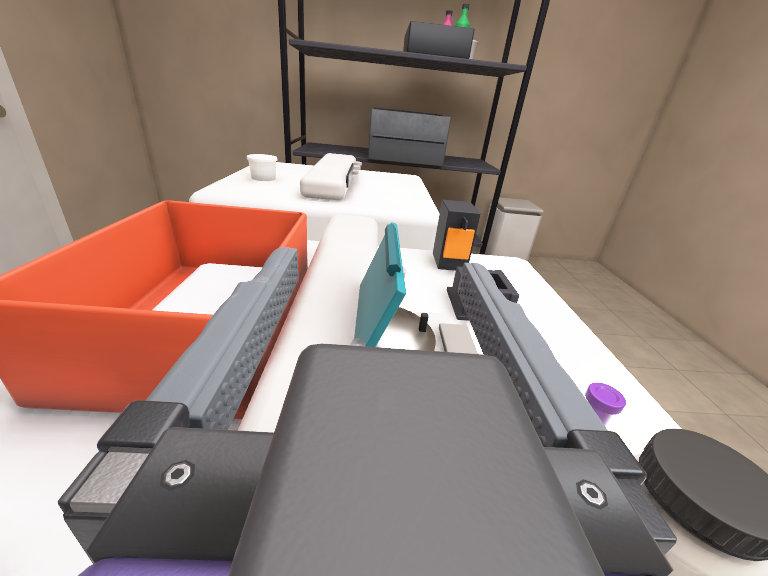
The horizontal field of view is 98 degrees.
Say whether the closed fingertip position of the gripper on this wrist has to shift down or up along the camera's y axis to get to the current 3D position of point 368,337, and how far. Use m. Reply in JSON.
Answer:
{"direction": "down", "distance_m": 0.049}

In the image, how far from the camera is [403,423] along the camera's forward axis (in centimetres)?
3.9

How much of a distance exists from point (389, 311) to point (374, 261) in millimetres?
142

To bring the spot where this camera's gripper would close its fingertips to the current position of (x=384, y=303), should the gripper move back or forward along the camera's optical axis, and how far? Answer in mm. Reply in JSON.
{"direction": "forward", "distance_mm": 97}

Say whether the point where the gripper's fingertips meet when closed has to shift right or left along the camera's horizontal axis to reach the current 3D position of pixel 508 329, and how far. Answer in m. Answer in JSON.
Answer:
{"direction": "right", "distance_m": 0.045}

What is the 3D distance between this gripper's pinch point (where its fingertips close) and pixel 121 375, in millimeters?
274

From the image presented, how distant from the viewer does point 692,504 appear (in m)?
0.161

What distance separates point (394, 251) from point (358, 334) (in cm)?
8.5

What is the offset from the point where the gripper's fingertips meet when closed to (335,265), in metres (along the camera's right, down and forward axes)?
(-0.065, -0.022, 0.294)

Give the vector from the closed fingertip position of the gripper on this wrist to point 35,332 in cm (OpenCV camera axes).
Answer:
(-28.0, 4.5, 10.3)

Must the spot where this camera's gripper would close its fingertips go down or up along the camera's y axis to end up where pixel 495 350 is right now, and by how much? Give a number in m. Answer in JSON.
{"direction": "down", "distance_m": 0.031}

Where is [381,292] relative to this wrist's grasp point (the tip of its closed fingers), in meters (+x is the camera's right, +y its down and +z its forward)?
(0.000, 0.013, 0.122)

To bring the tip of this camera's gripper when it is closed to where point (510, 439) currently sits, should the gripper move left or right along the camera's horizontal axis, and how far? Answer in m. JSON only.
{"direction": "right", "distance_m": 0.016}

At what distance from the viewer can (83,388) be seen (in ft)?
0.990

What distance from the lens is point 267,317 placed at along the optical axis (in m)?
0.119

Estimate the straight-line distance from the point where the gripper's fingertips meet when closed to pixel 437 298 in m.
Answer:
0.414

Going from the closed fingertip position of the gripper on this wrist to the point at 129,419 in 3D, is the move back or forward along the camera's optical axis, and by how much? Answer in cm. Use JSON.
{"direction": "back", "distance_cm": 10.0}

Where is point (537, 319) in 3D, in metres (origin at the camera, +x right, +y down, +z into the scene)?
(0.247, 0.051, 0.541)

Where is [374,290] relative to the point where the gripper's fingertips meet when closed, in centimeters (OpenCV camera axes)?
(-0.7, 1.1, 15.3)

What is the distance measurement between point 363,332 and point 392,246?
81 mm
